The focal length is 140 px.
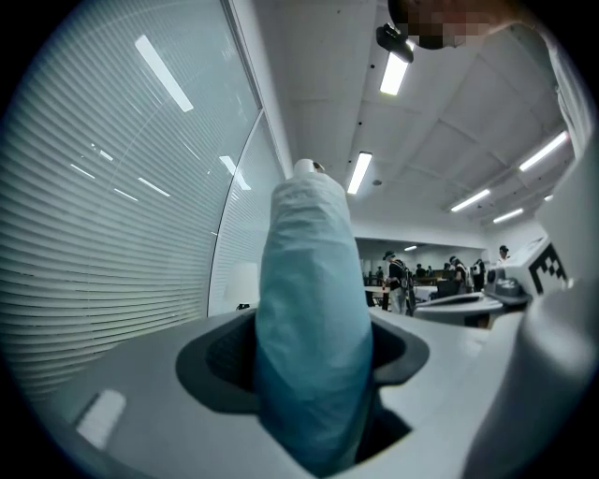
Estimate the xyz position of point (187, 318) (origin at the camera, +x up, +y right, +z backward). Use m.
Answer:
(-0.364, -0.526, -0.493)

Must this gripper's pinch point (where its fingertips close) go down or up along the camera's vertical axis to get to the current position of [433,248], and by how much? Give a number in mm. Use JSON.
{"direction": "down", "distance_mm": 270}

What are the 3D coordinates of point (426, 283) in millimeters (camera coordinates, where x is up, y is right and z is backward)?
(-1396, 3985, -3567)

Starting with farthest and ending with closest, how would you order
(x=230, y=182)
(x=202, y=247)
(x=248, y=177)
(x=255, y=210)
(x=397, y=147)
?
(x=397, y=147), (x=255, y=210), (x=248, y=177), (x=230, y=182), (x=202, y=247)

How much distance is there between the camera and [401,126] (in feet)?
6.201

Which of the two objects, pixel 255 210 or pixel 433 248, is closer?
pixel 255 210

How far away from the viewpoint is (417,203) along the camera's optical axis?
3.847 metres

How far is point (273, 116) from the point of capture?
1.216 m

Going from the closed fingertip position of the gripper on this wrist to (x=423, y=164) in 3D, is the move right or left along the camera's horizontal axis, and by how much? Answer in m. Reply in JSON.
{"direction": "right", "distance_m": 2.956}

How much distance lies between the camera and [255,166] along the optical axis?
106.8cm

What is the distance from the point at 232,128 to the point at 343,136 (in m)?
2.472

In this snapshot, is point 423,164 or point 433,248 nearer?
point 423,164

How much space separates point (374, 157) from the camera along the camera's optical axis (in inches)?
109.84

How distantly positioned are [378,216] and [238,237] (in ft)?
13.460

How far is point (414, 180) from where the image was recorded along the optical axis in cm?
316.2

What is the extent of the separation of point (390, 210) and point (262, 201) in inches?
161.30

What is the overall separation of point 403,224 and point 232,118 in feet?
15.676

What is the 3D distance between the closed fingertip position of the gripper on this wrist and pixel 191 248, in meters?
0.658

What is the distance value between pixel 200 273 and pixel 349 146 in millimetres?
3254

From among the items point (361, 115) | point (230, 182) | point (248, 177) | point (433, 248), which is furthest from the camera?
point (433, 248)

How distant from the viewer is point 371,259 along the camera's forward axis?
4.367 metres

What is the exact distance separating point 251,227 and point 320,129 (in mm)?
2409

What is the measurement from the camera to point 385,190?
3.845 meters

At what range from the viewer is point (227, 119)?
607 mm

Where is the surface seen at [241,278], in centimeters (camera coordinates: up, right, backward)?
(-16.8, -26.1, -57.2)

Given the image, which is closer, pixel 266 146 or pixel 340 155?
pixel 266 146

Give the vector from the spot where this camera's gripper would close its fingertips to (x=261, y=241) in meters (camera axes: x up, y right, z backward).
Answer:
(0.032, -0.409, -1.252)
